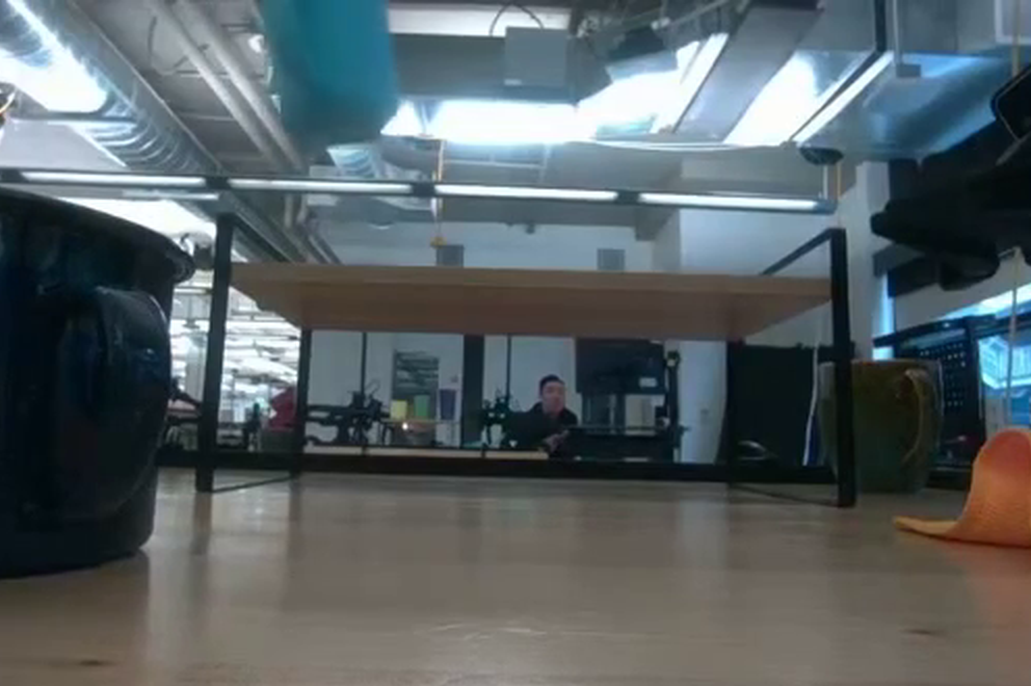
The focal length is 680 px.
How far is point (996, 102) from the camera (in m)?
0.406
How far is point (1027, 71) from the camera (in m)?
0.377
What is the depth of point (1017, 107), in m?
0.394
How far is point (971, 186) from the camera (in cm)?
36.1
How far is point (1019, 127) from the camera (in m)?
0.399
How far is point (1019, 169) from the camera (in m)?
0.352
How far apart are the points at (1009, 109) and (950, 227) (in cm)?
10.6
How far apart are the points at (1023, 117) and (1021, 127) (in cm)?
0.7
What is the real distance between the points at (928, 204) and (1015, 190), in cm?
4.2
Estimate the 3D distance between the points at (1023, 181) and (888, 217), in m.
0.065
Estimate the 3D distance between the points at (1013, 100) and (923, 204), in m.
0.101
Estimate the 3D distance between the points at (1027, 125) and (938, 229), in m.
0.099
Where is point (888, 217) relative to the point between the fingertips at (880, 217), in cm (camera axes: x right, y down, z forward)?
-0.2, 0.3, -1.2
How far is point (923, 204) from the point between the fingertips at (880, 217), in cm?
2.2
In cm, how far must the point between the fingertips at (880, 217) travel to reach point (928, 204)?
2.4
